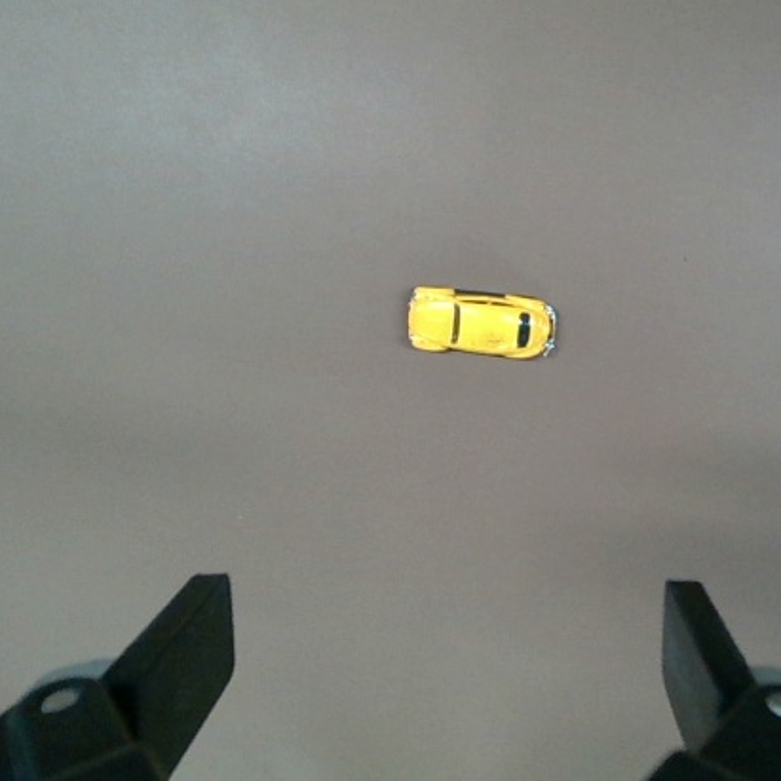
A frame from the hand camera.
How big a vertical shift, in the end effector's frame, aims the gripper at the yellow beetle car at pixel (512, 325)? Tell me briefly.
Go 19 mm up.

Determine the left-right offset of the yellow beetle car at pixel (512, 325) from the fingertips. Tell me briefly.
21 mm to the right, roughly.

The yellow beetle car at pixel (512, 325) — how far ahead of the fingertips along the approach axis? Tell me briefly.
About 369 mm along the axis.

